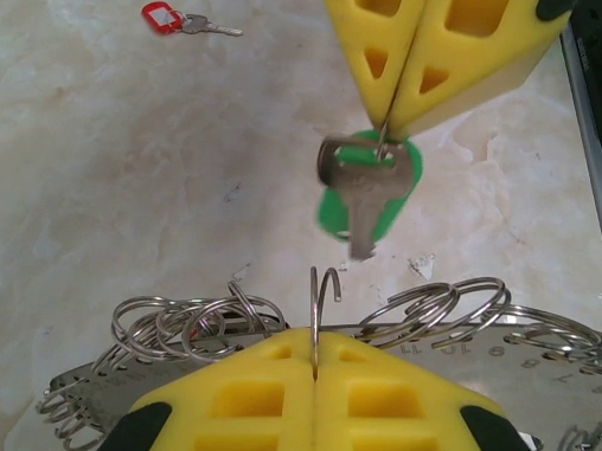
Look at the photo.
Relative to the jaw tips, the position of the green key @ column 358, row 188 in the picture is higher.
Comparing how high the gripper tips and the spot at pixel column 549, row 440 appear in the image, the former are higher.
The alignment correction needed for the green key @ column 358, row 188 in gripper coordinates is 0.4 in to the right and 0.9 in up.
